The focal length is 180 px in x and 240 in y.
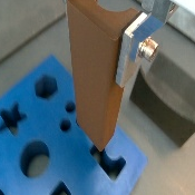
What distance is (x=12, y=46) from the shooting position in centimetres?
39.4

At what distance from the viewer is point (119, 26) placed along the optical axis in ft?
0.38

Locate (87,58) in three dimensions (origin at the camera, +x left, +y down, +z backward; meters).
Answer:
(0.008, -0.024, -0.144)

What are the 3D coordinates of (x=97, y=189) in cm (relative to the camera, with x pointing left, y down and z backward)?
(0.0, 9.4, -24.4)

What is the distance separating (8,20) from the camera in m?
0.36

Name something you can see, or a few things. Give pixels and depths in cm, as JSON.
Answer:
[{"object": "blue board", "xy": [16, 171], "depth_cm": 24.1}]

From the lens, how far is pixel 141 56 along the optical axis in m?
0.12

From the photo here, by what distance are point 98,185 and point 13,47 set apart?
308 millimetres

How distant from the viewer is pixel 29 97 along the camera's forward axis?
293 mm

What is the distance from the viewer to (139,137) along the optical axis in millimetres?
337

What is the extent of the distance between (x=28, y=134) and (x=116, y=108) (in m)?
0.15

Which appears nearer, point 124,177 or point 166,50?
point 124,177

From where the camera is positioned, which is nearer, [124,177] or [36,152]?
[124,177]

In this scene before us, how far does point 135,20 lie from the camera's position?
0.379 ft

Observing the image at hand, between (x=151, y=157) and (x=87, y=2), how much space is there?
25.9 centimetres

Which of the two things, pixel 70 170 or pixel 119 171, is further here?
pixel 119 171

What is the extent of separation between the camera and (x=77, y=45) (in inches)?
5.73

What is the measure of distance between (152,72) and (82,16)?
0.31m
